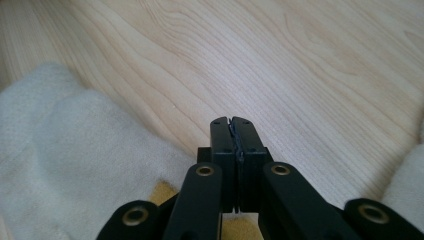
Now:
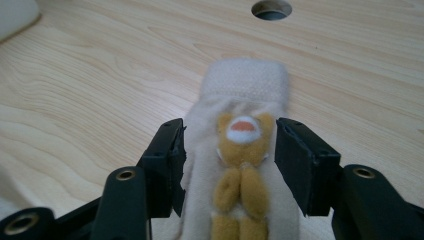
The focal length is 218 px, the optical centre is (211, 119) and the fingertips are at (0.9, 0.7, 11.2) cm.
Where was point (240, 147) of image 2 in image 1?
out of view
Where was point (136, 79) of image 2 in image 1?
[314, 58]
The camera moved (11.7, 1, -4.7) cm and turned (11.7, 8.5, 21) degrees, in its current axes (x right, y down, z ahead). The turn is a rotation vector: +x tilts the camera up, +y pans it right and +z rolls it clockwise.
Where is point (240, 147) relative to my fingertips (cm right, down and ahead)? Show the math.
Same point in image 1: out of view, so can't triangulate
Estimated depth ≈ 14.1 cm
Right of the camera = (x - centre x) * depth / focal length = (240 - 211) * 14.1 / 218 = 1.9 cm
Down from the camera = (y - centre y) * depth / focal length = (147 - 119) * 14.1 / 218 = 1.8 cm
Offset = (right, down, depth) - fingertips = (1.9, 1.8, 14.1) - (0.9, 0.7, 11.2) = (1.0, 1.1, 2.9) cm
Between the fingers? no
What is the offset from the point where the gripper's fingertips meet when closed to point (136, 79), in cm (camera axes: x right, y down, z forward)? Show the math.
Same point in image 1: (314, 58)
Lens distortion: small
Without the rotation = (314, 58) rotated by (-11.7, -8.5, -21) degrees = (256, 81)
Disparity in x = 256 - 136 = 120 px
Pixels from centre = 256 - 211 = 45 px
Depth = (focal length * move right - pixels from centre * move ahead) / disparity = (218 * 11.7 - 45 * (-4.7)) / 120 = (2550.6 - (-211.5)) / 120 = 2762.1 / 120 = 23.0 cm
Right of the camera = (x - centre x) * depth / focal length = (136 - 211) * 23.0 / 218 = -7.9 cm
Down from the camera = (y - centre y) * depth / focal length = (79 - 119) * 23.0 / 218 = -4.2 cm
Offset = (right, down, depth) - fingertips = (-7.9, -4.2, 23.0) - (0.9, 0.7, 11.2) = (-8.8, -4.9, 11.8) cm
Between the fingers? no
